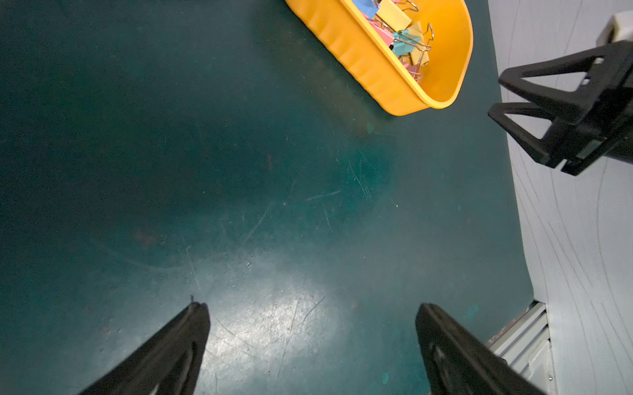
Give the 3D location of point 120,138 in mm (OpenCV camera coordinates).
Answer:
(-141, -37, 161)

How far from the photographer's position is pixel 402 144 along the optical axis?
29.7cm

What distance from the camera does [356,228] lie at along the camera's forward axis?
0.826 ft

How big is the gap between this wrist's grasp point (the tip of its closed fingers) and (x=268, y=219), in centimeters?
12.2

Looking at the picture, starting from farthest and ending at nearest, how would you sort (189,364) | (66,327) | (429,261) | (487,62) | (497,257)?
(487,62)
(497,257)
(429,261)
(66,327)
(189,364)

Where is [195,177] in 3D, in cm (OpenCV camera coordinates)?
(-9.7, -1.1, 18.1)

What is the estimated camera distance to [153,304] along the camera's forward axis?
0.534ft

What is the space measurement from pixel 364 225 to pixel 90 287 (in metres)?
0.24

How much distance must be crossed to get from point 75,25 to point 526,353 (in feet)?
2.36

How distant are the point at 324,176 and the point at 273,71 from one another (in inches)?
4.37

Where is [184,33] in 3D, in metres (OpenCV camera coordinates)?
(-0.109, -0.125, 0.185)

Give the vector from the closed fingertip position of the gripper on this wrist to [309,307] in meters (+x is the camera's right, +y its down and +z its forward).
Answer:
(-0.005, 0.057, 0.124)

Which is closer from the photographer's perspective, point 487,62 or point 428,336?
point 428,336

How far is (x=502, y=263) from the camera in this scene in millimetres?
396

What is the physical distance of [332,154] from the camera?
0.800 ft

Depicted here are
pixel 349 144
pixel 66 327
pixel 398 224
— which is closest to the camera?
pixel 66 327

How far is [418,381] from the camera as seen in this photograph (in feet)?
0.93

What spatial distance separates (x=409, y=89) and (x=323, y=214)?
151mm

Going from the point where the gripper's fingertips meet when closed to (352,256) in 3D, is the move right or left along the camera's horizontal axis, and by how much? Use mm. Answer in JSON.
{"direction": "right", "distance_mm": 43}

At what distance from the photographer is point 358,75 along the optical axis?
0.821 feet

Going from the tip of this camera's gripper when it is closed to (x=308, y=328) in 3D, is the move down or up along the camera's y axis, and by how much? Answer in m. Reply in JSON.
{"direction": "down", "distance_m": 0.076}

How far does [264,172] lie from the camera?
0.682ft

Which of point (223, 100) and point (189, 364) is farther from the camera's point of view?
point (223, 100)

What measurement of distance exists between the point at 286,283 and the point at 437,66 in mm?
312

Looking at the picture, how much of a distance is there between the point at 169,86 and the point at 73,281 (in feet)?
0.47

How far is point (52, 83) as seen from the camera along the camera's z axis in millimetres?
147
